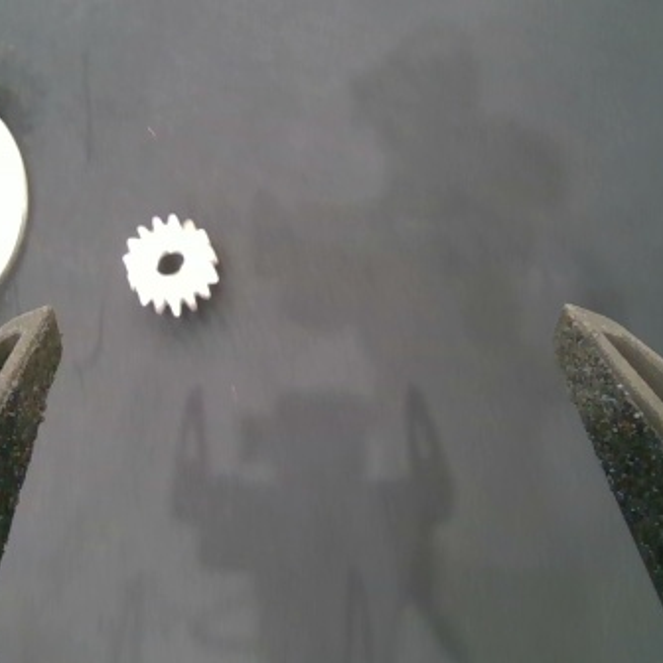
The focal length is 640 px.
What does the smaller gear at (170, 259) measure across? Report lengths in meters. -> 0.041
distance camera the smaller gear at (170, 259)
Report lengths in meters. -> 0.306
